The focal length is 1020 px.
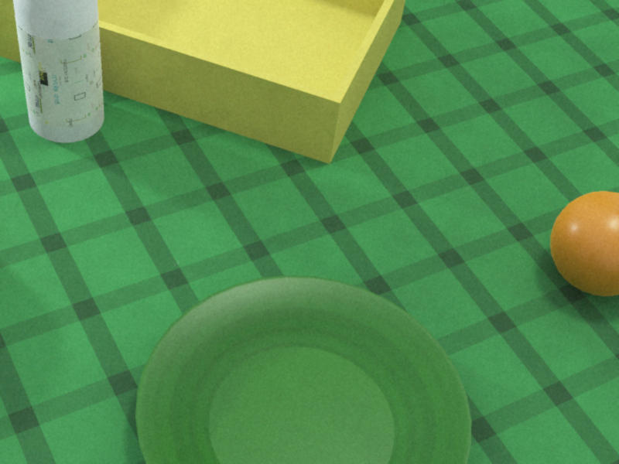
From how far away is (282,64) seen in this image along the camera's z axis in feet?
2.625

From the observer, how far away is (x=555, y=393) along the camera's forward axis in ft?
2.048

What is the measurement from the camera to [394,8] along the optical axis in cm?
79.5

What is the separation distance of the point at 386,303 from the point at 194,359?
12.3cm

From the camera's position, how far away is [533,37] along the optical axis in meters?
0.865

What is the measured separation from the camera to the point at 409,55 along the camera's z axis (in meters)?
0.830

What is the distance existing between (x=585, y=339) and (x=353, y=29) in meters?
0.333

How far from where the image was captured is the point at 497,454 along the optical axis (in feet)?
1.940

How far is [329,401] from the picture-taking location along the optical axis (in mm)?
598

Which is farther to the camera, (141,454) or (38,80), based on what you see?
(38,80)

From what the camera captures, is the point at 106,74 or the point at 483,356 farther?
the point at 106,74

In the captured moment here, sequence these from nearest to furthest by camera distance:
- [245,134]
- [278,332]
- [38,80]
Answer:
[278,332] → [38,80] → [245,134]

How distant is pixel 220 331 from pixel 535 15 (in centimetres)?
44.9

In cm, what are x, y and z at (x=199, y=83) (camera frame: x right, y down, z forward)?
(-7.9, -10.6, 72.5)

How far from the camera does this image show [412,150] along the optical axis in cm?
75.5

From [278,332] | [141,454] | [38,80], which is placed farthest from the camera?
[38,80]

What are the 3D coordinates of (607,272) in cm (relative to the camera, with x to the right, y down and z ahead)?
(18.8, 2.6, 64.0)

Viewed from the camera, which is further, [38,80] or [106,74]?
[106,74]

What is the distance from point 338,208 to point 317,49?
17.1 cm

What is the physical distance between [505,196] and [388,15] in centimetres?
16.8

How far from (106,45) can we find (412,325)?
0.304 m

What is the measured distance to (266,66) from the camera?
31.37 inches

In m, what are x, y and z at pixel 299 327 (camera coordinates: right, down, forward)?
(-0.006, 0.059, 0.626)
